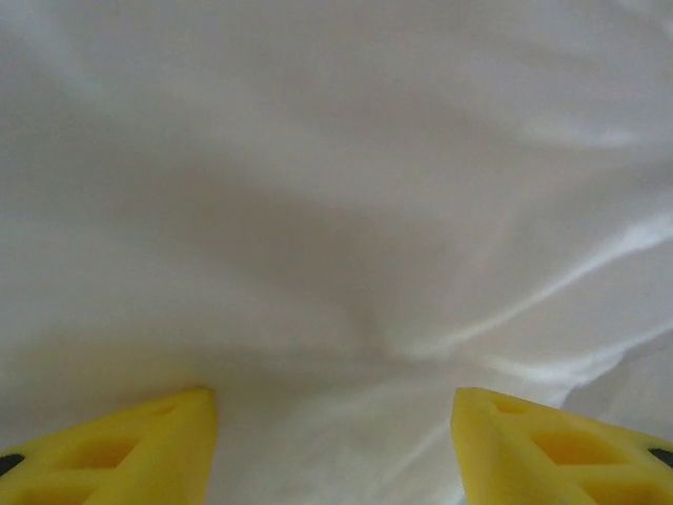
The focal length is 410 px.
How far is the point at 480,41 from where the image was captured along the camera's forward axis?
0.318ft

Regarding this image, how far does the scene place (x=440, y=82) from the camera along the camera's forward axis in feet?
0.315

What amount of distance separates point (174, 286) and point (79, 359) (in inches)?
0.94

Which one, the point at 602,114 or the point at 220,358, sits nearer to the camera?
the point at 220,358

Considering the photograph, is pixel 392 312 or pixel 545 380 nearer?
pixel 392 312

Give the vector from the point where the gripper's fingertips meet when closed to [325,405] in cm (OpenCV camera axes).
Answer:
(-0.2, 0.5, 1.6)

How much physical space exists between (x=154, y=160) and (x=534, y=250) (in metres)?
0.105

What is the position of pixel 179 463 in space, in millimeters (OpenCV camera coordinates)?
(-27, 37, 73)

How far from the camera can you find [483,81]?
10.0 centimetres

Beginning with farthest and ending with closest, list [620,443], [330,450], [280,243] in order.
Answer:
[330,450] > [280,243] > [620,443]

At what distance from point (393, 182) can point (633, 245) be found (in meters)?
0.095

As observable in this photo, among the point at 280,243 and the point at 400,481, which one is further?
the point at 400,481

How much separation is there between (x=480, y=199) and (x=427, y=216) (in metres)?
0.016

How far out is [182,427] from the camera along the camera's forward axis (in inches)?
2.95

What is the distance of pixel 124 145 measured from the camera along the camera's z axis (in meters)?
0.077

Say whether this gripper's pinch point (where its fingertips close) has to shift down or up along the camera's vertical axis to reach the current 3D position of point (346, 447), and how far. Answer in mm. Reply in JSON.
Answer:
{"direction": "down", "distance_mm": 19}

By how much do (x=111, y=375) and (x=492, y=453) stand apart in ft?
0.253

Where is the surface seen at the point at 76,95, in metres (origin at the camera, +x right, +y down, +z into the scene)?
(-0.045, -0.028, 0.072)

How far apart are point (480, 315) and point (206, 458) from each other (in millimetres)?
81

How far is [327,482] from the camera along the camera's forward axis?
0.116 metres

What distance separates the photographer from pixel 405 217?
102 mm

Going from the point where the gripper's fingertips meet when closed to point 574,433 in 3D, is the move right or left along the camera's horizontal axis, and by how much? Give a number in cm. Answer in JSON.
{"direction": "right", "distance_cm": 4.1}

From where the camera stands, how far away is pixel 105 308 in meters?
0.083

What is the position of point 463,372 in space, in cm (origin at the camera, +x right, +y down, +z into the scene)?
(4.0, 3.6, 12.4)

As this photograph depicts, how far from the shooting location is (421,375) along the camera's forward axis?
118 mm

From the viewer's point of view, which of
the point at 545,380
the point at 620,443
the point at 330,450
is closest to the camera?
the point at 620,443

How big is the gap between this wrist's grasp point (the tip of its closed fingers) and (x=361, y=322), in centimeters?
2.3
